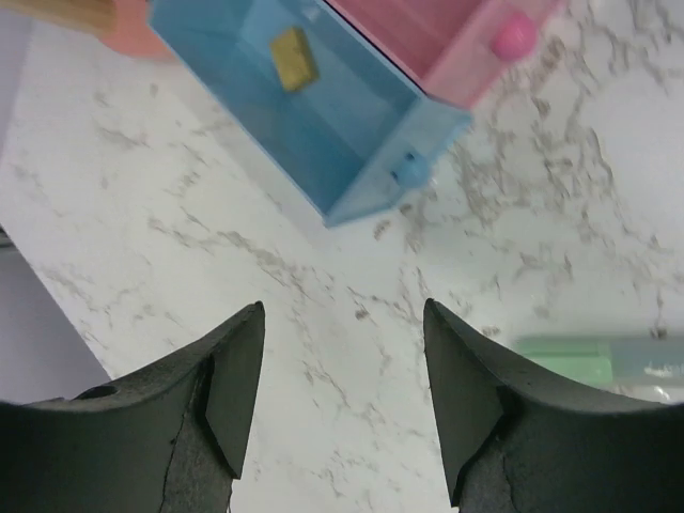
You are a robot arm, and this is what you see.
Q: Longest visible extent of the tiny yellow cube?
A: around 35 mm
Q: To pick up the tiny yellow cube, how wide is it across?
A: About 25 mm across.
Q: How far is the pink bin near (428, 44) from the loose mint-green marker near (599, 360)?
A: Around 192 mm.
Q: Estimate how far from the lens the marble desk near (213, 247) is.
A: The depth is 343 mm.
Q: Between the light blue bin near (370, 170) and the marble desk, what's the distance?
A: roughly 202 mm
